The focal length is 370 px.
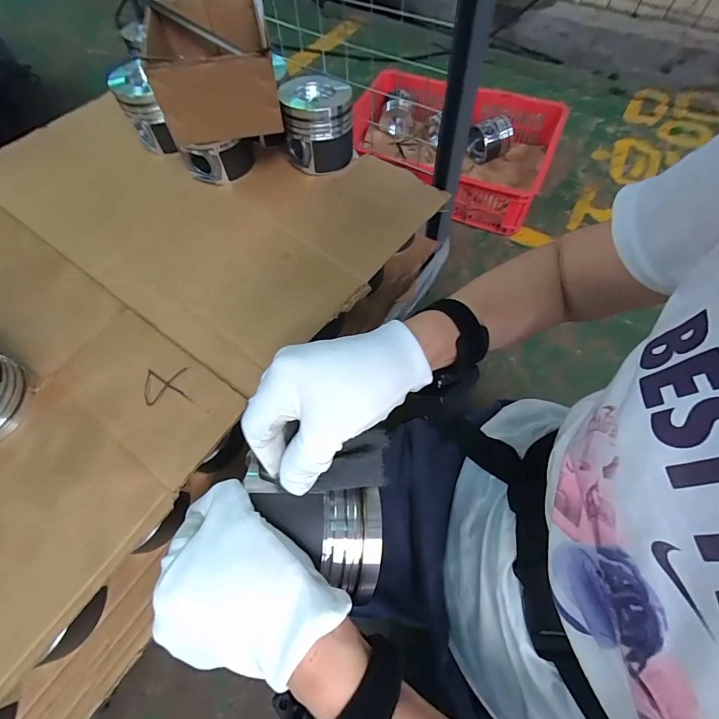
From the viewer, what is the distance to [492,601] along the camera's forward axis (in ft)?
0.930

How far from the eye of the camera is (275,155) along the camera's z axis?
0.635m

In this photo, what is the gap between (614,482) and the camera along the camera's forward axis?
19.5 cm

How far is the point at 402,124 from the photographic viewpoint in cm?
119.7

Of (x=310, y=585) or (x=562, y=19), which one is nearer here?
(x=310, y=585)

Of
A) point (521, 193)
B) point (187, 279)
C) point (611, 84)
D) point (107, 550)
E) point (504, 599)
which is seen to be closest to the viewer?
point (504, 599)

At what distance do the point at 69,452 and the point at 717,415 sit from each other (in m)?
0.543

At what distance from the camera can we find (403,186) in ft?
1.936

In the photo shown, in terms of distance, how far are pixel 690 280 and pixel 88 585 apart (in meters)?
0.545

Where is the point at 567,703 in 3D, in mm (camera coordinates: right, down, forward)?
(137, 227, 244)

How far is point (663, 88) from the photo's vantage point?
1.322 m

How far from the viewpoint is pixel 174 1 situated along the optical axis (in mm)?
490

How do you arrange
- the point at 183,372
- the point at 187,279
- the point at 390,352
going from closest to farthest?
1. the point at 390,352
2. the point at 183,372
3. the point at 187,279

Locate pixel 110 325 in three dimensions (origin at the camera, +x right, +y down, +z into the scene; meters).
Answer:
(-0.321, -0.043, 0.477)

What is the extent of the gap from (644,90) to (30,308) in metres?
1.892

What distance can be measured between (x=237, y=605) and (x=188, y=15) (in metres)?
0.692

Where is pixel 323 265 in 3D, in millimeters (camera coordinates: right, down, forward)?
(-50, -131, 516)

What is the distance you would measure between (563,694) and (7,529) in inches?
20.37

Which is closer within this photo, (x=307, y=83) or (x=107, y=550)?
(x=107, y=550)

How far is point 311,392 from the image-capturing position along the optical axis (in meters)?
0.232

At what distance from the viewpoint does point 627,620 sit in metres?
0.177

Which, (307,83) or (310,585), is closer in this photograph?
(310,585)

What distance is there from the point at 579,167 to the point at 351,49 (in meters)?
0.931
